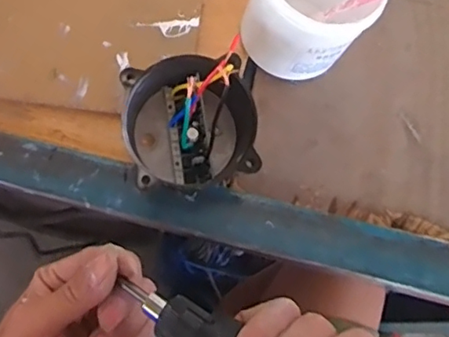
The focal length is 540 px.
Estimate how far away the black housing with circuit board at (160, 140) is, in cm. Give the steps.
Opposite edges: (121, 122), (257, 122)
Real span: about 10.4 cm
Span in pixels = 257 - 121 = 136 px
Depth = focal length * real span / span in pixels = 540 * 10.4 / 136 = 41.3 cm
